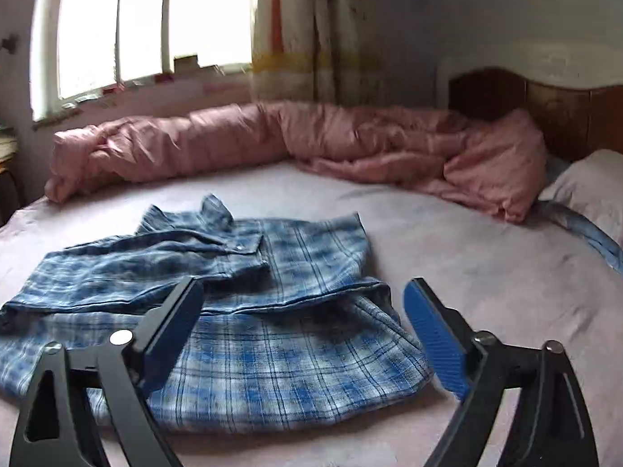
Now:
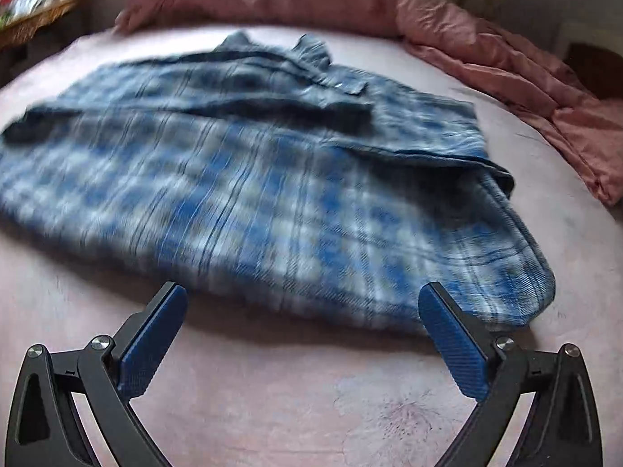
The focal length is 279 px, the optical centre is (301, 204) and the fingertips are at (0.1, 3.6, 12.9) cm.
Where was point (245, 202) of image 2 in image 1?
[191, 372]
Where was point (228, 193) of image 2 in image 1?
[179, 369]
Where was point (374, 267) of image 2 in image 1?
[284, 393]
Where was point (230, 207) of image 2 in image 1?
[183, 379]
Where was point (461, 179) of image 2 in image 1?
[341, 304]
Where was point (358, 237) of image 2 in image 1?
[271, 375]
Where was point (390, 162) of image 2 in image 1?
[284, 311]
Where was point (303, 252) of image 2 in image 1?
[234, 397]
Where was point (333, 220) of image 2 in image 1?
[251, 369]
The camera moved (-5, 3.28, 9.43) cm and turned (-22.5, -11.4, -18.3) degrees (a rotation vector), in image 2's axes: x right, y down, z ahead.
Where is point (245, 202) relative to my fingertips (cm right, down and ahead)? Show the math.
Same point in image 1: (191, 372)
Lens distortion: too large to triangulate
Depth ≈ 17.3 cm
Right of the camera = (x − centre x) × depth / focal length = (245 − 301) × 17.3 / 279 = -3.5 cm
Down from the camera = (y − centre y) × depth / focal length = (202 − 204) × 17.3 / 279 = -0.1 cm
Offset = (right, down, depth) − fingertips = (-3.5, -0.1, 17.3) − (0.1, 3.6, 12.9) = (-3.6, -3.7, 4.4) cm
Is that point where the fingertips would close? no
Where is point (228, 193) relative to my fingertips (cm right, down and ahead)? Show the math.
Same point in image 1: (179, 369)
Lens distortion: too large to triangulate
Depth ≈ 17.4 cm
Right of the camera = (x − centre x) × depth / focal length = (228 − 301) × 17.4 / 279 = -4.6 cm
Down from the camera = (y − centre y) × depth / focal length = (193 − 204) × 17.4 / 279 = -0.7 cm
Offset = (right, down, depth) − fingertips = (-4.6, -0.7, 17.4) − (0.1, 3.6, 12.9) = (-4.7, -4.3, 4.5) cm
Is that point where the fingertips would close? no
